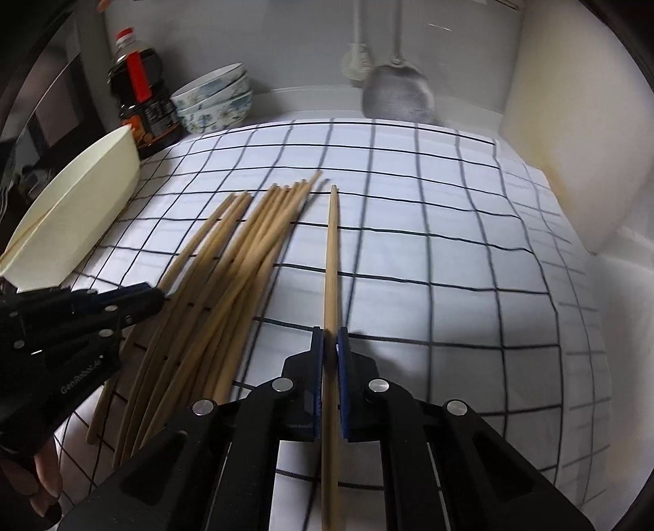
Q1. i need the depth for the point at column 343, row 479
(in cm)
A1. 8.8

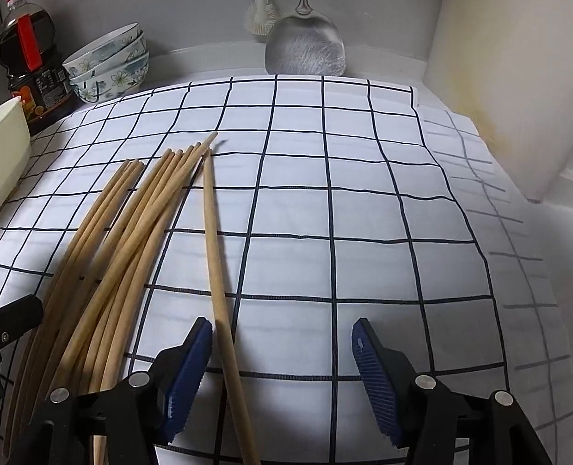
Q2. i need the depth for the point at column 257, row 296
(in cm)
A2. 13.6

